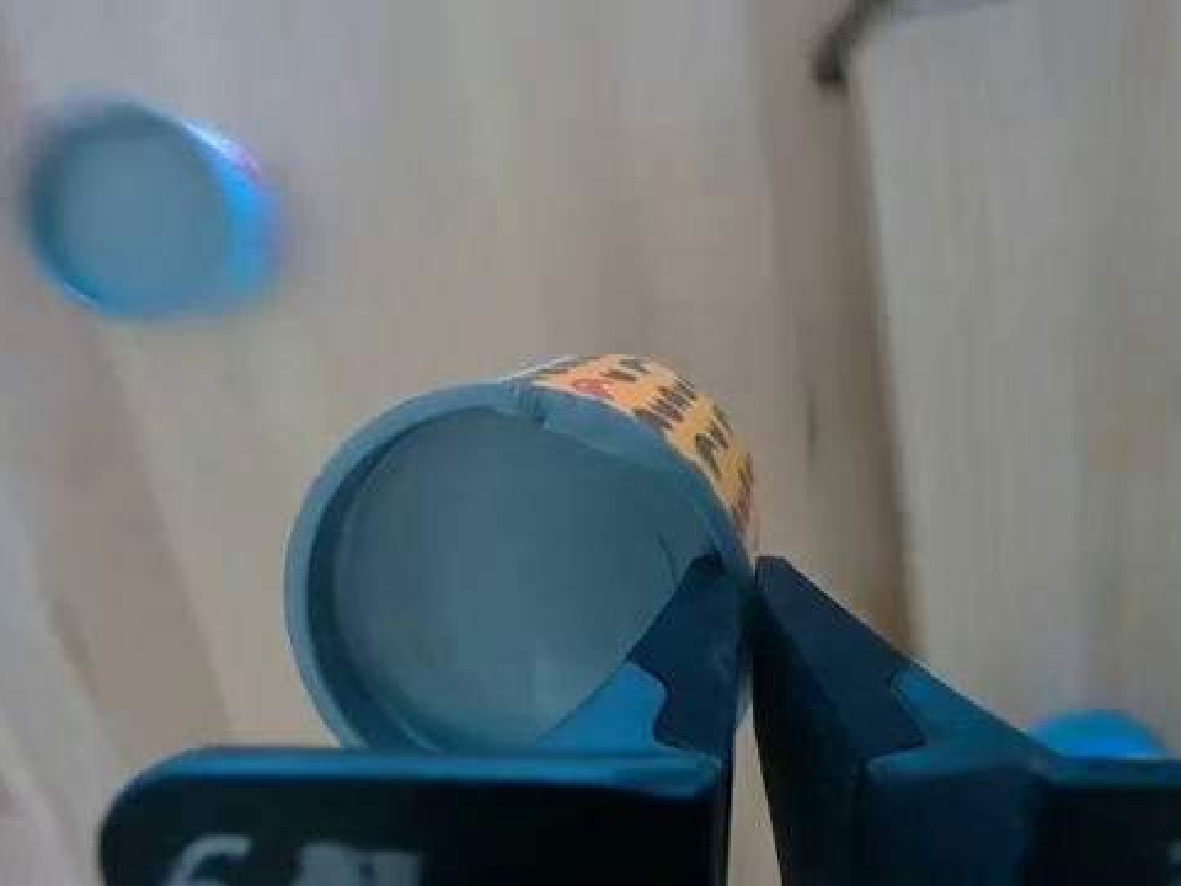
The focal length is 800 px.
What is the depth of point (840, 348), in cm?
28.4
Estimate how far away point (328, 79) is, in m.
0.260
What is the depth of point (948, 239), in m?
0.234
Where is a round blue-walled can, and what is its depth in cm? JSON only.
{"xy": [148, 205], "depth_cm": 24.5}
